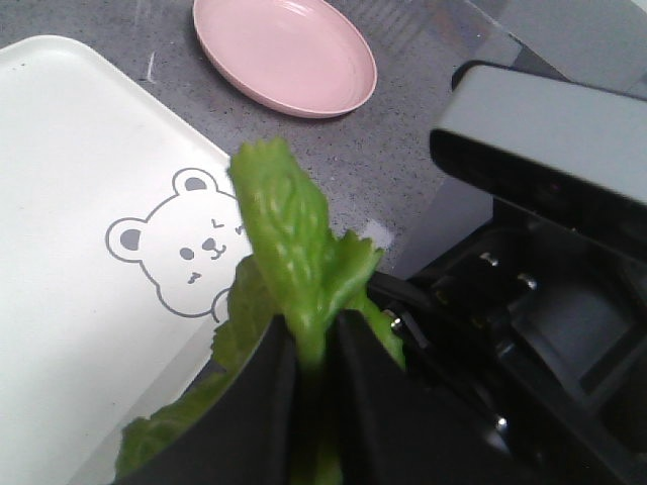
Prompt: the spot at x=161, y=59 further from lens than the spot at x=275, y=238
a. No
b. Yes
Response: b. Yes

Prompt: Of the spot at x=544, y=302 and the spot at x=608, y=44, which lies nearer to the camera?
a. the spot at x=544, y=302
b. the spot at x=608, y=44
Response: a. the spot at x=544, y=302

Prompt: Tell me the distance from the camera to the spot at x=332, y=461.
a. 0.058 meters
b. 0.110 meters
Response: b. 0.110 meters

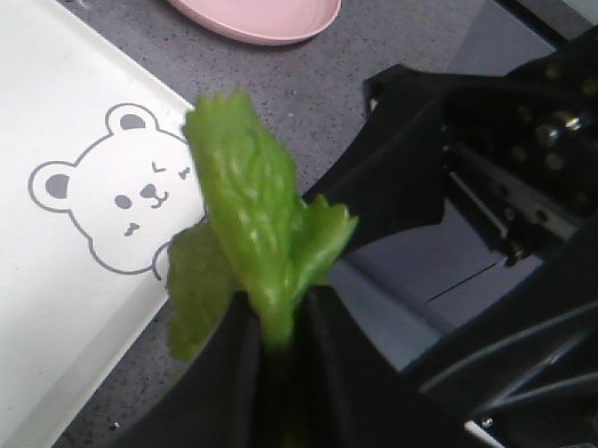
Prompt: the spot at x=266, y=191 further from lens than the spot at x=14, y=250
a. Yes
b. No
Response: b. No

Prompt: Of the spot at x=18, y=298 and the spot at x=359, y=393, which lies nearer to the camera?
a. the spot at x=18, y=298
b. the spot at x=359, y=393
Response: b. the spot at x=359, y=393

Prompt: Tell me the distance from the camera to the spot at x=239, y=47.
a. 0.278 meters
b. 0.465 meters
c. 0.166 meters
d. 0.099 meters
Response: b. 0.465 meters

